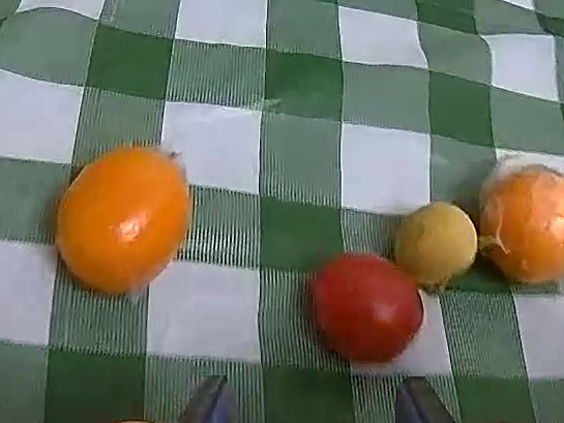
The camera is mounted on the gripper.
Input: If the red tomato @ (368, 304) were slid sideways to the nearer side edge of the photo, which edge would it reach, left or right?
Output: right
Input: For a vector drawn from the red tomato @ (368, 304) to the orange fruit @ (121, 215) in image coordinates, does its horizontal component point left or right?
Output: left
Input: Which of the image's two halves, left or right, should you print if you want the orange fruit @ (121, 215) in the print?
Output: left
